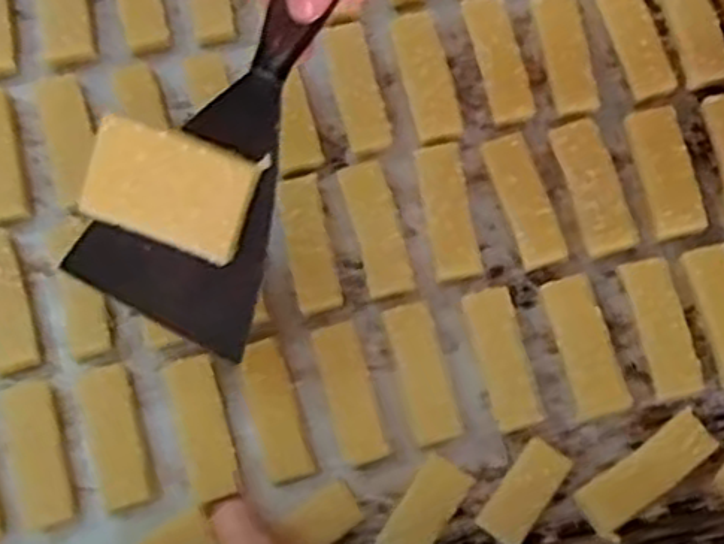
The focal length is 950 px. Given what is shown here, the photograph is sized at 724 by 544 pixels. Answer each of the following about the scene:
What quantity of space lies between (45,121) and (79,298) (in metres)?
0.098

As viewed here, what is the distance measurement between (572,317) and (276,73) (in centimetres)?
19.4

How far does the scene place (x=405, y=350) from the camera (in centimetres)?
48.6

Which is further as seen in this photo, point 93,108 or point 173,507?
point 93,108

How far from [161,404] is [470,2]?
0.900 ft

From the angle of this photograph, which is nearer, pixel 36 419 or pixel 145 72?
pixel 36 419

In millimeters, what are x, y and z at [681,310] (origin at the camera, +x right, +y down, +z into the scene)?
(162, 19, 482)

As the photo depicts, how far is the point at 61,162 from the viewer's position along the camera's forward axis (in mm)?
502

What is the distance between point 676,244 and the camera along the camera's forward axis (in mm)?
502

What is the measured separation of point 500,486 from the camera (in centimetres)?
46.7

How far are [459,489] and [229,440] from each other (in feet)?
0.382

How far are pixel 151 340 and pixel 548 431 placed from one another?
20.9cm

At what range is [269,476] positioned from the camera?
18.59 inches

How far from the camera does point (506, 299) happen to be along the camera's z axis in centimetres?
48.5

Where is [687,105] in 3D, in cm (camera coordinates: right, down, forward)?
(17.9, -9.2, 52.3)

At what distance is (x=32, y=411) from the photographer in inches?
18.39

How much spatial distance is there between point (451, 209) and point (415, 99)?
0.063 meters

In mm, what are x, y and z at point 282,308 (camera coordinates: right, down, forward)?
(-42, 19, 500)

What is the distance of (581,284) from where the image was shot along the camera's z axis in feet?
1.597

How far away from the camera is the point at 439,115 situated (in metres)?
0.512
